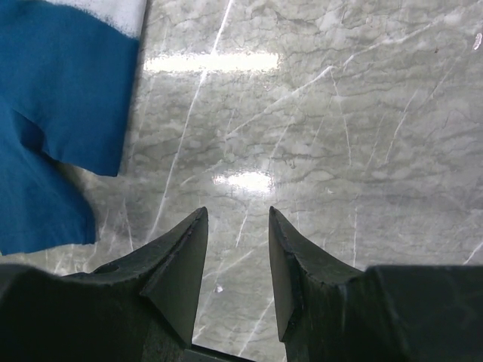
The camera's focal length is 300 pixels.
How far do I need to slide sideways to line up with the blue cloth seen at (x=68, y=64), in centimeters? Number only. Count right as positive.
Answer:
-15.1
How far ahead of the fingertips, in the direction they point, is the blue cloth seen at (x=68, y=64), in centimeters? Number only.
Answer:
15.7
